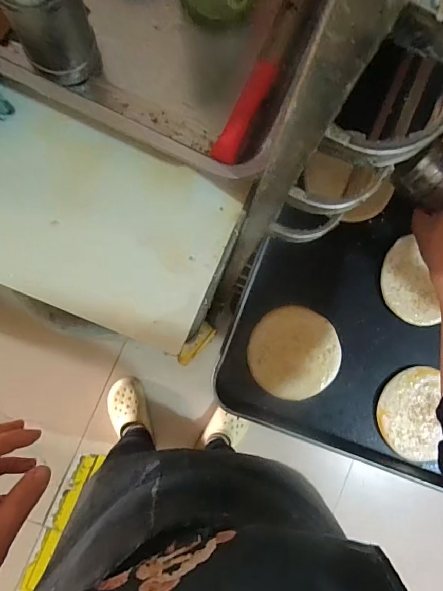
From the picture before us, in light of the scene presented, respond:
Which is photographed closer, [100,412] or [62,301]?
[62,301]

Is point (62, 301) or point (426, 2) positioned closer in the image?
point (426, 2)

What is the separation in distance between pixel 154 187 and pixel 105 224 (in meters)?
0.06

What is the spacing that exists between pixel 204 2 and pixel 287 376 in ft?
1.36

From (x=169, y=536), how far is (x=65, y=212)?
0.994ft

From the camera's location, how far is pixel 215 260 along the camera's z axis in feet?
1.32

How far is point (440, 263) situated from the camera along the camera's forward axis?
40.4 cm

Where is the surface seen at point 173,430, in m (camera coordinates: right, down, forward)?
(-0.144, 0.412, 1.185)

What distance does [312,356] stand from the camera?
0.51m

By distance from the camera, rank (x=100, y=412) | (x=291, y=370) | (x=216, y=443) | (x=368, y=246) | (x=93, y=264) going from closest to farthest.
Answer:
(x=93, y=264)
(x=291, y=370)
(x=368, y=246)
(x=216, y=443)
(x=100, y=412)

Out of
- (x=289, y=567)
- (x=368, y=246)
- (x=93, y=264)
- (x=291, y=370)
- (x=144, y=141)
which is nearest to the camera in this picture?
(x=289, y=567)

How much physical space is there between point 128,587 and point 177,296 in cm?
24.1

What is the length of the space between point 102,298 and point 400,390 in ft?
1.29

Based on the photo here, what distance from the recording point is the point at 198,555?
24.5 centimetres

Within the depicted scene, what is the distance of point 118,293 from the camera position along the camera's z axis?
1.304 feet

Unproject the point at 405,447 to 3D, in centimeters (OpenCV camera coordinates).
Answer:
(24.4, 20.3, 50.3)

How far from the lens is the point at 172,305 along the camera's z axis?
15.55 inches

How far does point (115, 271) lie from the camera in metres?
0.40

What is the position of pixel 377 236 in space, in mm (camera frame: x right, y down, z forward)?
(218, -79, 560)

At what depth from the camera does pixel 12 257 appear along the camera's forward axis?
383mm

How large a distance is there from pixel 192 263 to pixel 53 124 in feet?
0.60

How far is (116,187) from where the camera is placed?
412mm

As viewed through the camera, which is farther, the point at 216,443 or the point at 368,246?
the point at 216,443
